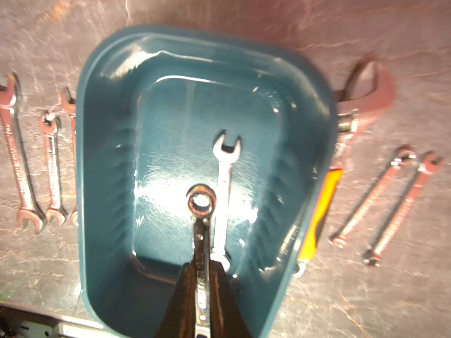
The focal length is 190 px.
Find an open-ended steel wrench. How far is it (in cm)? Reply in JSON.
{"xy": [55, 213], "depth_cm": 22.8}
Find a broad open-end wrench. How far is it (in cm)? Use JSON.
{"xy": [2, 96], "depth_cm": 19.4}
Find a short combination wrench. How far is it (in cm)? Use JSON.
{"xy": [68, 101], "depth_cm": 18.9}
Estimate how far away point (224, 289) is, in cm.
7.3
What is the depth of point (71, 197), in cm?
21.9
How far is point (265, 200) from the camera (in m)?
0.187
